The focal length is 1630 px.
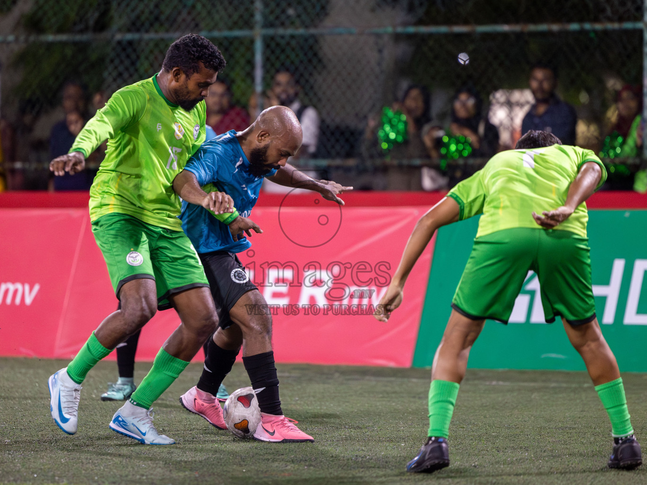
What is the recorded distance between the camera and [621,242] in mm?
13688

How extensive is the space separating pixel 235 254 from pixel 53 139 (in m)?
10.1

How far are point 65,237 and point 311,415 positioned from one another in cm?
571

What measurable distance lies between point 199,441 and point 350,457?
112cm

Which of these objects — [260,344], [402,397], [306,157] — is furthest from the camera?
[306,157]

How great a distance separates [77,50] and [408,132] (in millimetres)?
4838

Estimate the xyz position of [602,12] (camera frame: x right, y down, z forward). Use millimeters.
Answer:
(3004, -2481, 17541)

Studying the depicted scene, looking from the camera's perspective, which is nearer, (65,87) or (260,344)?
(260,344)

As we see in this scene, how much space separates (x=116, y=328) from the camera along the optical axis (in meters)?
8.50

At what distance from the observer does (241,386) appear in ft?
40.3

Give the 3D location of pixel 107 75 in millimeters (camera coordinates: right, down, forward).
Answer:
(-2580, -1995, 19445)

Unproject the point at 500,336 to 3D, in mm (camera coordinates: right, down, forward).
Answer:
(1496, 796, 13794)

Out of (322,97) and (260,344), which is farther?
(322,97)

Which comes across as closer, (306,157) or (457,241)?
(457,241)

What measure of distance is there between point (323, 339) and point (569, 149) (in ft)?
22.2

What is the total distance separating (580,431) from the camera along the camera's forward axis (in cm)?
916

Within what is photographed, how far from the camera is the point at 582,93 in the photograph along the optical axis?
1874 centimetres

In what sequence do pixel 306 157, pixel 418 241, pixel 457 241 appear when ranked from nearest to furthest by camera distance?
1. pixel 418 241
2. pixel 457 241
3. pixel 306 157

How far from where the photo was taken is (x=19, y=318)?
588 inches

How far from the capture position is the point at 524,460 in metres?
7.71

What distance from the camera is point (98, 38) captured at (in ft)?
58.3

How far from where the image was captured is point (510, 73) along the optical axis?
18148 mm

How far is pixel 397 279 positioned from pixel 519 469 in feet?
3.37
